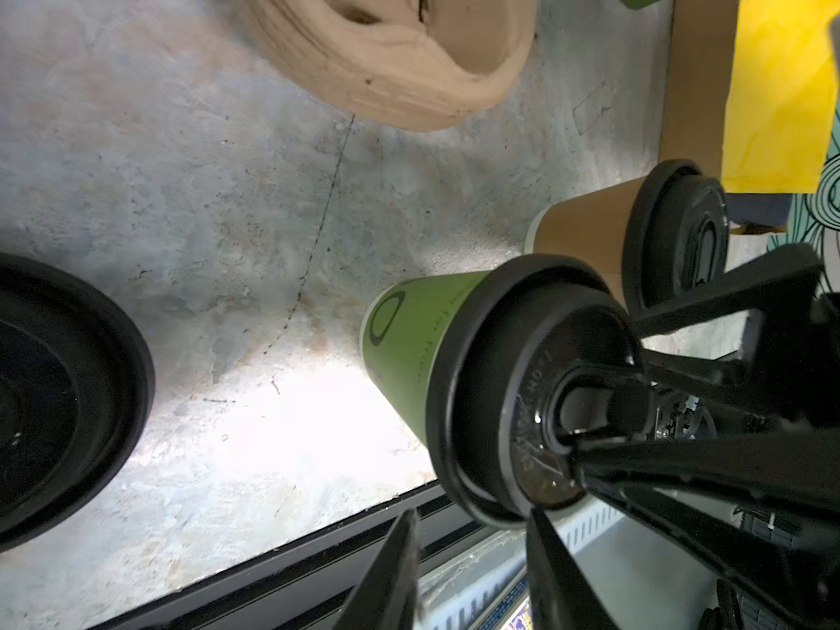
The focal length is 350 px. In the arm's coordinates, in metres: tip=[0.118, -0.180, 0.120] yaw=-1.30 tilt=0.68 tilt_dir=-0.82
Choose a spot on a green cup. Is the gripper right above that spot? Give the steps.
Green cup: pixel (413, 349)
Going straight down, the gripper lands at: (456, 515)
Offset right in the image ~ 0.004 m
Offset up in the image ~ 0.038 m
Image right, in the arm's axes = (cos(yaw), sin(yaw)) = (cos(-1.30), sin(-1.30)) = (0.267, -0.964)
Image up, in the arm's axes = (-sin(yaw), cos(yaw)) = (0.964, 0.267)
Move = offset right * image right + offset up * image up = 0.004 * (0.267, -0.964) + 0.038 * (0.964, 0.267) = (0.038, 0.006) m
Target = tip + move = (0.118, -0.180) + (0.038, 0.006) = (0.156, -0.174) m
Distance to move = sqrt(0.038**2 + 0.006**2) = 0.038 m
Lined up (within 0.02 m)? 0.038 >= 0.02, so no
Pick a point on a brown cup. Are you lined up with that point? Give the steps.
Brown cup: pixel (588, 229)
Going straight down, the gripper lands at: (456, 515)
Offset right in the image ~ 0.129 m
Offset up in the image ~ 0.082 m
Image right, in the arm's axes = (cos(yaw), sin(yaw)) = (cos(-1.30), sin(-1.30)) = (0.267, -0.964)
Image up, in the arm's axes = (-sin(yaw), cos(yaw)) = (0.964, 0.267)
Move = offset right * image right + offset up * image up = 0.129 * (0.267, -0.964) + 0.082 * (0.964, 0.267) = (0.113, -0.102) m
Target = tip + move = (0.118, -0.180) + (0.113, -0.102) = (0.231, -0.282) m
Distance to move = sqrt(0.113**2 + (-0.102)**2) = 0.152 m
Lined up (within 0.02 m)? 0.152 >= 0.02, so no
